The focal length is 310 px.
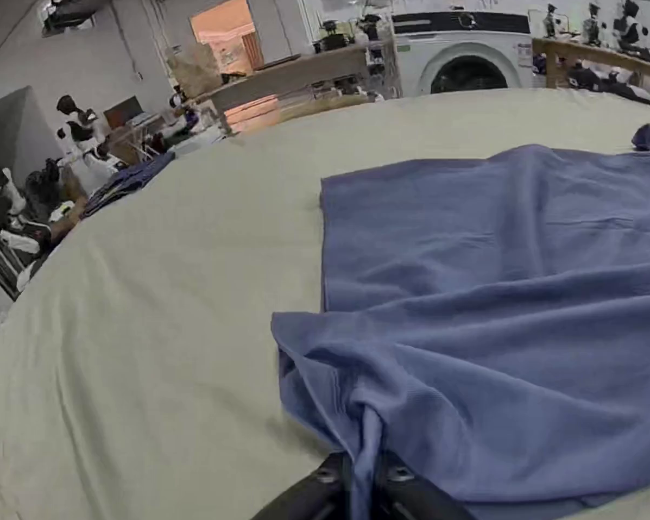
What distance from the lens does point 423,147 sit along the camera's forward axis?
40.1 cm

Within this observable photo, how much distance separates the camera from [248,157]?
0.580 meters

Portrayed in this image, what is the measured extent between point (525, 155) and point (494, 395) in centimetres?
25.8

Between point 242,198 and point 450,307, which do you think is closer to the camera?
point 450,307

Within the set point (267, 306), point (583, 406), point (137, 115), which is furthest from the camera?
point (137, 115)

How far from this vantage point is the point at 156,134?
332.5 centimetres

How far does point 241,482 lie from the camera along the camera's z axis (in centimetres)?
12.5

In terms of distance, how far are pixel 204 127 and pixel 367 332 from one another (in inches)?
161.80

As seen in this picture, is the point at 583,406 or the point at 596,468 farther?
the point at 583,406

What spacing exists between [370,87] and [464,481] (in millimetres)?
1659

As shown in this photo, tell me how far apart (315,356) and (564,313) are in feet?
0.528

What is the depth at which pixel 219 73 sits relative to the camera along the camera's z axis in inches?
49.69

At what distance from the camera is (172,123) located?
334.8 centimetres

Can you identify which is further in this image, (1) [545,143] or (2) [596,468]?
(1) [545,143]

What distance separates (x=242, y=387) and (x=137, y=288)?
0.215 meters

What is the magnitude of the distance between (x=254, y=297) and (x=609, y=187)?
380 millimetres

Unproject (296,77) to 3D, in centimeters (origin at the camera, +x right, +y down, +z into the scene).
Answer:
(-13.9, -81.6, 124.3)

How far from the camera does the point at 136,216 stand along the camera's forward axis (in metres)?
0.525

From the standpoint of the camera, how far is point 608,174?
0.239 metres

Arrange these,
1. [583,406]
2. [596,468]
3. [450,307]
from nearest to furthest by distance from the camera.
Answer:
1. [596,468]
2. [583,406]
3. [450,307]

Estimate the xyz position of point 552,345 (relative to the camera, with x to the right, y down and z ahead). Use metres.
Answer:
(0.138, 0.047, 0.148)

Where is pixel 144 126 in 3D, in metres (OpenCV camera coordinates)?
(-2.440, -1.896, 3.577)

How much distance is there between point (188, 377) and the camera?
18.9cm
